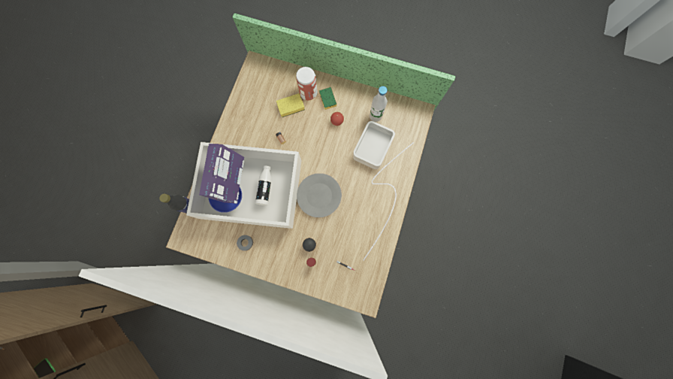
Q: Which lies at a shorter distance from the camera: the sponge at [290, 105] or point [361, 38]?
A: sponge at [290, 105]
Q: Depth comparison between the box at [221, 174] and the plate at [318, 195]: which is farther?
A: plate
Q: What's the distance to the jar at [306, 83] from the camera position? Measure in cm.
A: 136
